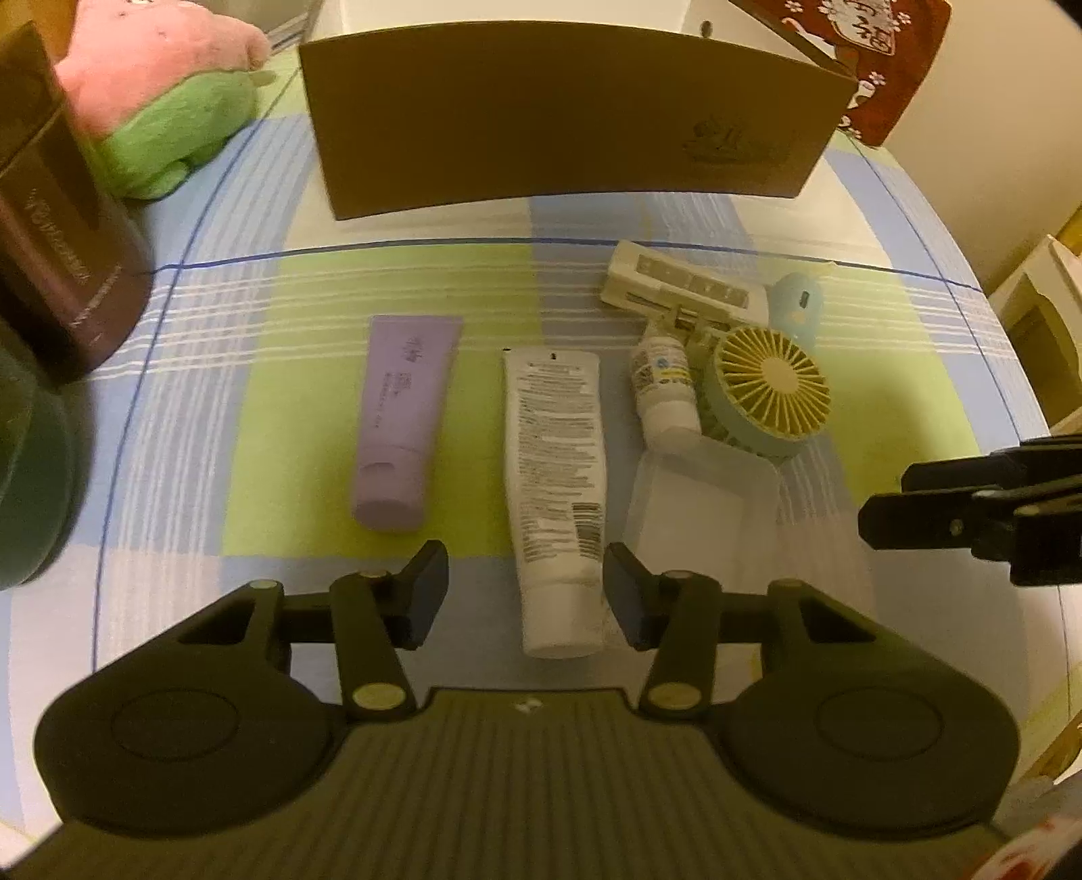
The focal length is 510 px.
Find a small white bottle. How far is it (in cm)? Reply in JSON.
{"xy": [667, 389], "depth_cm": 20.9}
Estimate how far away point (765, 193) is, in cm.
32.0
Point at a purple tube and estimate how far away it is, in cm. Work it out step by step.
Location: (405, 420)
Edge pixels: (359, 417), (439, 426)
Size in the image = √((439 − 359)² + (426 − 417)²) = 81 px
Actual size ≈ 3.3 cm
Distance = focal length × actual size ÷ size in the image = 510 × 3.3 ÷ 81 = 20.8 cm
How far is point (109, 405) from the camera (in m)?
0.205
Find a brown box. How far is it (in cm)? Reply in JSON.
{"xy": [568, 114], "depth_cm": 23.7}
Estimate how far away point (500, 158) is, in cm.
25.8
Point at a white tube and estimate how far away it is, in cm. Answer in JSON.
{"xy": [555, 488], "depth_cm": 19.0}
